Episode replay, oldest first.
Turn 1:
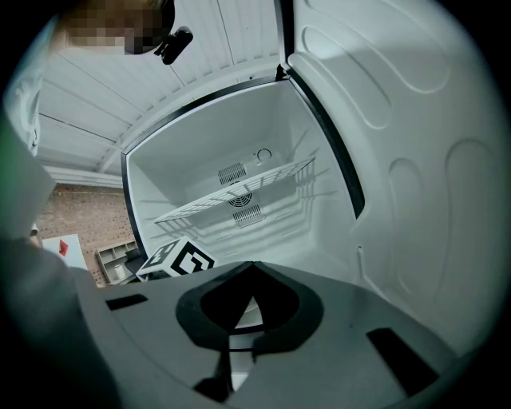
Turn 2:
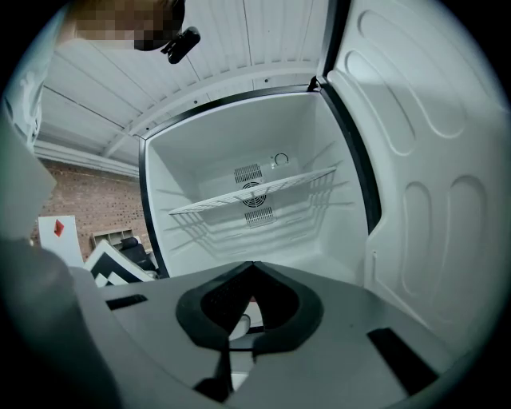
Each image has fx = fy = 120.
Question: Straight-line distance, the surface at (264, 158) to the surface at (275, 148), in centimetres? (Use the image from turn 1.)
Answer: 4.9

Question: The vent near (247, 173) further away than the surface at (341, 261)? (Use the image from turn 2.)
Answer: Yep.

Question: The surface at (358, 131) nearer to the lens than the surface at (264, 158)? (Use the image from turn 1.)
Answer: Yep.

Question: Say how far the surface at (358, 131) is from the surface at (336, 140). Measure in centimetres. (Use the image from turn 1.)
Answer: 4.2

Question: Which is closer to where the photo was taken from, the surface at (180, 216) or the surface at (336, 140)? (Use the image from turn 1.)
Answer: surface at (336, 140)

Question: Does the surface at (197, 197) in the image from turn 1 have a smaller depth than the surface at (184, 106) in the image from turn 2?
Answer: Yep.

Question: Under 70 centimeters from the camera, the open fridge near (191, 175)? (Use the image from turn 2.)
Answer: Yep.

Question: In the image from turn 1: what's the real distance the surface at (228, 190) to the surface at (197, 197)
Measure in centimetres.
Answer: 22.2

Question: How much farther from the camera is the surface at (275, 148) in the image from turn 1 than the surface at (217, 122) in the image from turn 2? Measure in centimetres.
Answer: 16.1

